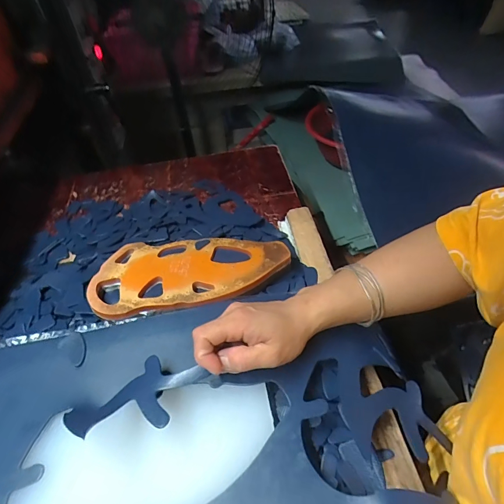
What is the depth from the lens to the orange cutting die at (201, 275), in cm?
43.0
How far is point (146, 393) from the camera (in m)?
0.298
